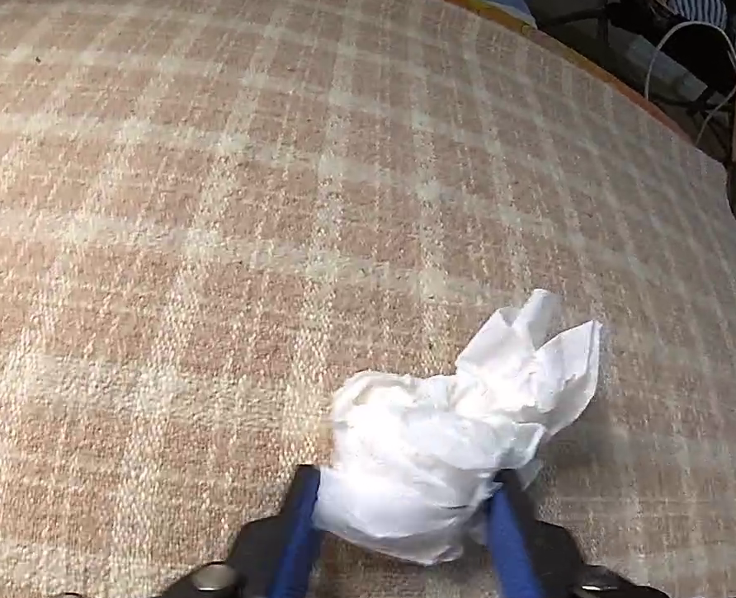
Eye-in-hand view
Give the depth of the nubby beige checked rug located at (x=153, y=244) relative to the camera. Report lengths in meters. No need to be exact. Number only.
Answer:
0.15
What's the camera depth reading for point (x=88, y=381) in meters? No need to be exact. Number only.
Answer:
0.12
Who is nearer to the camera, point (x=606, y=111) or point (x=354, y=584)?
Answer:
point (x=354, y=584)
